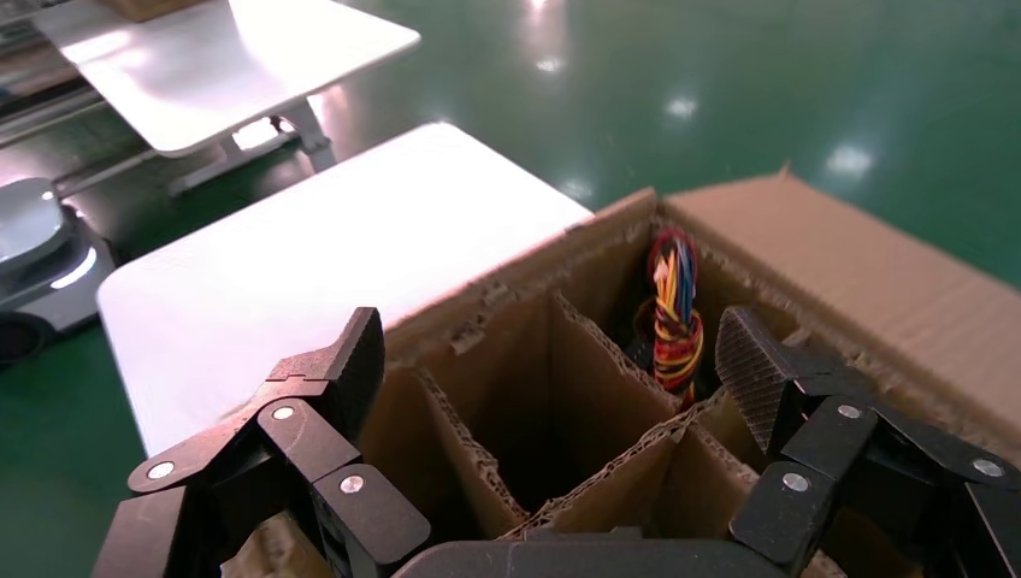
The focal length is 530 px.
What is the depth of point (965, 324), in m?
0.249
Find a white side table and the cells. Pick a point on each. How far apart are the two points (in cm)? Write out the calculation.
White side table: pixel (301, 266), depth ≈ 71.5 cm
Cells: pixel (553, 363), depth ≈ 31.6 cm
Offset across the image ≈ 32.4 cm
Depth offset = 71.5 - 31.6 = 39.9 cm
Straight-line distance = √(offset across the image² + depth offset²) = √(32.4² + 39.9²) = 51.4 cm
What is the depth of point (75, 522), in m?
1.152
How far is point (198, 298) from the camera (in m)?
0.687
